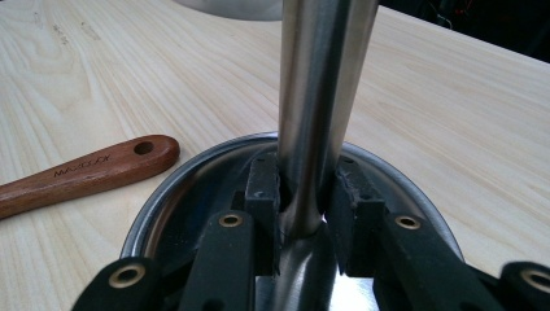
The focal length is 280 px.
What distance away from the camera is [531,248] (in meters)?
0.130

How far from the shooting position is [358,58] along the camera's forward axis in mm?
59

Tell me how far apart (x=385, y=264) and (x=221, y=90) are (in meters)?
0.177

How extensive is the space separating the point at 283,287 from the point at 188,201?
0.058m

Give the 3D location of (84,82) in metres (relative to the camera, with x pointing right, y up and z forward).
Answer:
(-0.145, 0.056, 0.214)

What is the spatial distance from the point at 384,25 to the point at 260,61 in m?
0.162

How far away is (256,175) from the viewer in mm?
84

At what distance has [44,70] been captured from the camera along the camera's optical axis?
22.4 cm

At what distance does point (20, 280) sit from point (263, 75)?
0.615 ft

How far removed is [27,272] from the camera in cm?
11.6

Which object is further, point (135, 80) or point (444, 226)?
point (135, 80)

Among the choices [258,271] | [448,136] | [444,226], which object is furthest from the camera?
[448,136]

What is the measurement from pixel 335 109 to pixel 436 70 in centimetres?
22.6

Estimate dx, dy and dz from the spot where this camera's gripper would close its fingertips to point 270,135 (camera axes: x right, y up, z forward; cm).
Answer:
(-1.1, 1.9, 6.2)

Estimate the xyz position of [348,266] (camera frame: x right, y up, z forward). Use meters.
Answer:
(0.019, -0.029, 0.074)

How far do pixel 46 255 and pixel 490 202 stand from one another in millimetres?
215

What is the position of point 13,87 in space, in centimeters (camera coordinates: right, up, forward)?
(-19.3, 5.0, 20.7)

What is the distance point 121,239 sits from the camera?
0.127m

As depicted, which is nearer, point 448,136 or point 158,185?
point 158,185

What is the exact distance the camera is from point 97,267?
11.8 cm

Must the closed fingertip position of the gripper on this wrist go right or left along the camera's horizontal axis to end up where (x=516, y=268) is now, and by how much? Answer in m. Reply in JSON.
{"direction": "right", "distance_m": 0.039}

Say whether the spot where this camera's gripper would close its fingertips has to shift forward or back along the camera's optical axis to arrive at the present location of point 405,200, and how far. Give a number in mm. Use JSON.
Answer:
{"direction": "forward", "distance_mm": 21}

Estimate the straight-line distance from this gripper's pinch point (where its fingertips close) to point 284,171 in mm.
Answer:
30

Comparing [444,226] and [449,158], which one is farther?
[449,158]

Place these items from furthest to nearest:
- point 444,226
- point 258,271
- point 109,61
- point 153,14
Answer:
1. point 153,14
2. point 109,61
3. point 444,226
4. point 258,271

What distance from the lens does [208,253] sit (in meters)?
0.057

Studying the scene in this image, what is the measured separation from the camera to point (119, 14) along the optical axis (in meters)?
0.307
